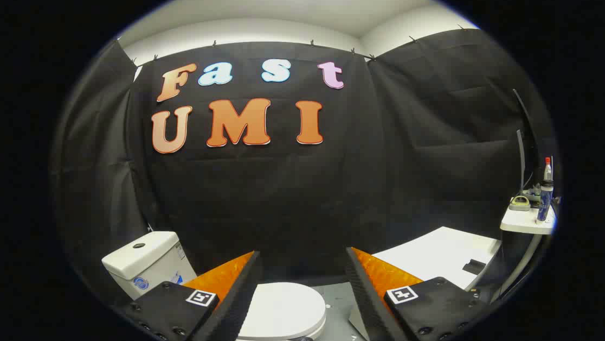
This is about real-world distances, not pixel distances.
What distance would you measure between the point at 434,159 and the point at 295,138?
958mm

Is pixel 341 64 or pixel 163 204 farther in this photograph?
pixel 341 64

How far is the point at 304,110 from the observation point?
3.661 ft

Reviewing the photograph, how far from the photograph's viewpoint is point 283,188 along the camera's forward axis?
1102 mm

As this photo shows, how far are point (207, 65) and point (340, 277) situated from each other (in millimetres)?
2236

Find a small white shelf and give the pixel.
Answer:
(527, 221)

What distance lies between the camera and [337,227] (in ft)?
3.84

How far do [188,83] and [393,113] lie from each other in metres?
1.56

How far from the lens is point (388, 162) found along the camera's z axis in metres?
1.20

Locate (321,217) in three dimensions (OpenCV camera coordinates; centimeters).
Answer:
(12.8, 36.7, 115.3)

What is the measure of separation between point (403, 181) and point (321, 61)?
4.124ft

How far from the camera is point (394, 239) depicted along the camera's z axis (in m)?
1.18

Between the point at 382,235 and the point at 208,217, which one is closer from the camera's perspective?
the point at 208,217

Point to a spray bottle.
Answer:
(546, 194)

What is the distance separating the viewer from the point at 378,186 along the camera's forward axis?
1.19 metres

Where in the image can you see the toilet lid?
(283, 310)

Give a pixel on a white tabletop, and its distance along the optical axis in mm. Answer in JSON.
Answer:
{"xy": [440, 256], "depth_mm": 413}

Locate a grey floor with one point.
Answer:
(338, 316)

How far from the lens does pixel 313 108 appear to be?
44.34 inches

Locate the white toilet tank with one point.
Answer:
(142, 261)

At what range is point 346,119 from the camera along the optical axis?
117.8cm

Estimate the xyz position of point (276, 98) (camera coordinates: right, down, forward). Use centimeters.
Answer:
(-17.6, -55.3, 106.9)
